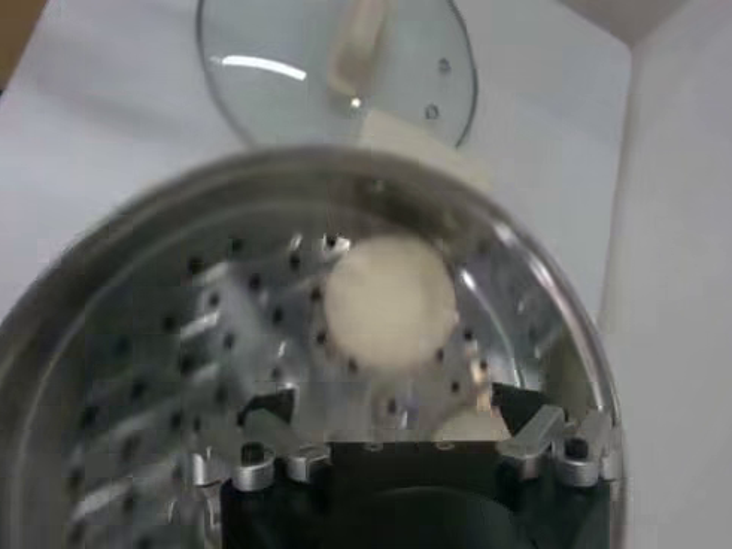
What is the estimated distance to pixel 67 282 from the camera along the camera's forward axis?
0.187 m

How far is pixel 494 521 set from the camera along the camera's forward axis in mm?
126

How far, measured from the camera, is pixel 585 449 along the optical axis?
153 millimetres

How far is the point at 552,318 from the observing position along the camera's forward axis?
0.270 meters

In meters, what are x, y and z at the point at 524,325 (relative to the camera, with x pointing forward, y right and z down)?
(0.289, 0.094, 0.031)

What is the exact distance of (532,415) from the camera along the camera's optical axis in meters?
0.183

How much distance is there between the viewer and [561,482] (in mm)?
148

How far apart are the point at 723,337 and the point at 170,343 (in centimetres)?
45.1

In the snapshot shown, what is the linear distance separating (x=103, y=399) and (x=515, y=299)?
225 mm

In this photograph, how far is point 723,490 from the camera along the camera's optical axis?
0.385 meters

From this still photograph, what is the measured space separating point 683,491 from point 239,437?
424mm

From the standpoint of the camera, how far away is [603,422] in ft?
0.559

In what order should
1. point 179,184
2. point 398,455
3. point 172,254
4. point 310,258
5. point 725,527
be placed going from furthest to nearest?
point 725,527 > point 310,258 > point 172,254 > point 179,184 > point 398,455

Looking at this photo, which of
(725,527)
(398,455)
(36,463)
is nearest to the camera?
(398,455)

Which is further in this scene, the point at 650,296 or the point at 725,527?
the point at 650,296

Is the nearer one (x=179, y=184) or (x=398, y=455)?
(x=398, y=455)

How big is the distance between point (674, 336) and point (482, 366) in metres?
0.271

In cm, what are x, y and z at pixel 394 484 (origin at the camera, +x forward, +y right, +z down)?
(14.5, 0.9, 6.3)

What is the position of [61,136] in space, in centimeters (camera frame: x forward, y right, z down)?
(39.5, -24.3, -11.0)

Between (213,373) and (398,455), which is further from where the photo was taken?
(213,373)

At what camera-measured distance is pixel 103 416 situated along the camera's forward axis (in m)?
0.239

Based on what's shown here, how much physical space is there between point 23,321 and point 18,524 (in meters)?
0.101

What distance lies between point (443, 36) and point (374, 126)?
321 millimetres
